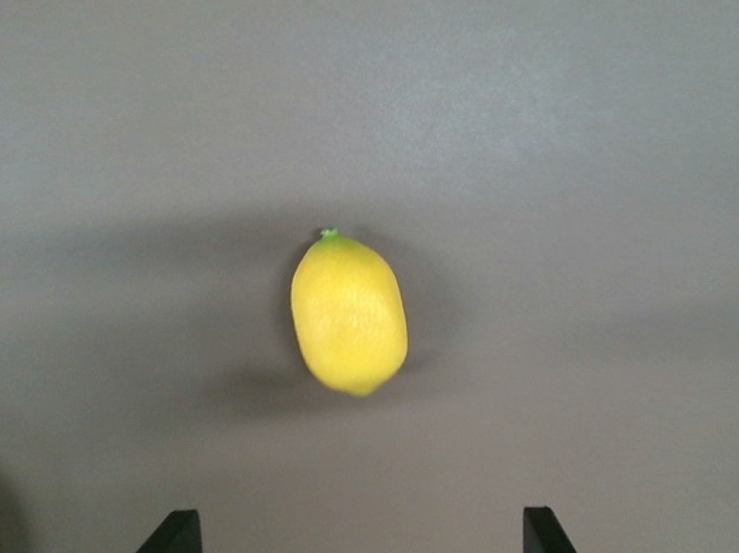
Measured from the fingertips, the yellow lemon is 12.9 centimeters away.
